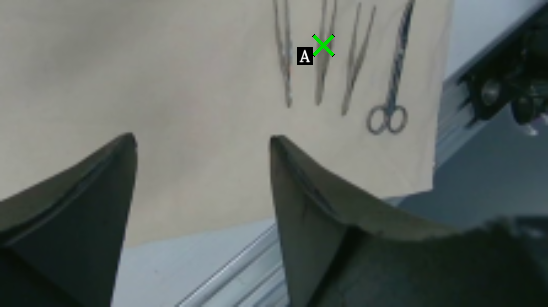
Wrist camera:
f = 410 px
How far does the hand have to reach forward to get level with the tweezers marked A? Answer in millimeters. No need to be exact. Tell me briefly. Approximately 176 millimeters.
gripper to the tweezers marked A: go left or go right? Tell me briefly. The tweezers marked A? right.
